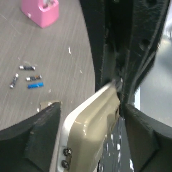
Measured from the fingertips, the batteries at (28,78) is 353 millimetres away.
